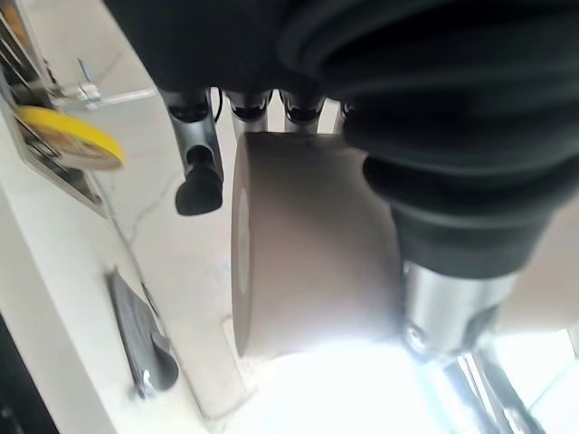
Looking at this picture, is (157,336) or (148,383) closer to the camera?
(148,383)

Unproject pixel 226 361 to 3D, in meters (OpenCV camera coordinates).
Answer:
(-0.198, 0.374, 0.821)

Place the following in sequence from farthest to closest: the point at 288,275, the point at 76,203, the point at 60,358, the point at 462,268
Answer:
the point at 76,203
the point at 60,358
the point at 288,275
the point at 462,268

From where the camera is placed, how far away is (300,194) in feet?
0.29

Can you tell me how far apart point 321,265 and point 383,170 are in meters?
0.03

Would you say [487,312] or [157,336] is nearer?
[487,312]

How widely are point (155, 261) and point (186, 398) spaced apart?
0.36 metres

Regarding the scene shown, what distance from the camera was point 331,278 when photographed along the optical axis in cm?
8.3

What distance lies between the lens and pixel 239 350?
108 mm

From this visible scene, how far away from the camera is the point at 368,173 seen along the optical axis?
0.226 feet

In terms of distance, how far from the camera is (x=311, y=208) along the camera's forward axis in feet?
0.28

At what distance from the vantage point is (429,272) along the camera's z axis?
0.07m

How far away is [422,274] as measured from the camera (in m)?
0.07

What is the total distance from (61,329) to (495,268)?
1.094ft

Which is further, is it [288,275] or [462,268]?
[288,275]

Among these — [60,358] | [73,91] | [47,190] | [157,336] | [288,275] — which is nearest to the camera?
[288,275]

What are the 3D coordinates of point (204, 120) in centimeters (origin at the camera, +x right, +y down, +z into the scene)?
(-3.8, -4.8, 11.9)

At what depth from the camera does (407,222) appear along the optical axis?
0.06 metres

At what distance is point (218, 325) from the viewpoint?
2.707ft

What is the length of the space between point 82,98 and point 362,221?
0.84 metres

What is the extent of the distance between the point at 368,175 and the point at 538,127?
1.28 inches

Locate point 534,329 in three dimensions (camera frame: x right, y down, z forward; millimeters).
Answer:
(83, 33, 96)

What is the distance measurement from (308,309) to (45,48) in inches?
43.23
